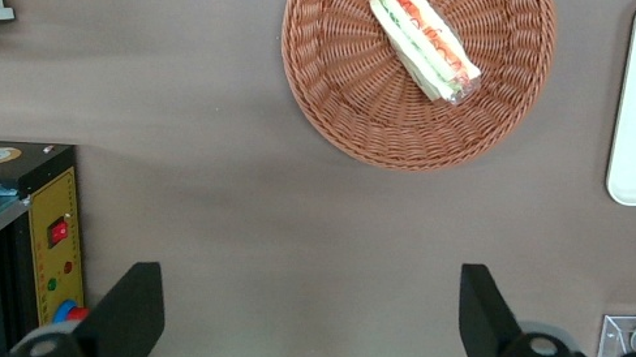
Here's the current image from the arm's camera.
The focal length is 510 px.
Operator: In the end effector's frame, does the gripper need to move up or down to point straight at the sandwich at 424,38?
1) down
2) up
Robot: 2
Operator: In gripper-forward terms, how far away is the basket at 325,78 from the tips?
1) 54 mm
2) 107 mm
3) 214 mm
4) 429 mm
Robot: 4
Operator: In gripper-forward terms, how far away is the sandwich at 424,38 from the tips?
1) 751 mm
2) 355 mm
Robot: 2
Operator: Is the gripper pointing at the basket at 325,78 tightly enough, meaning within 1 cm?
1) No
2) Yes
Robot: 1
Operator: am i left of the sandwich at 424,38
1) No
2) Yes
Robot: 2
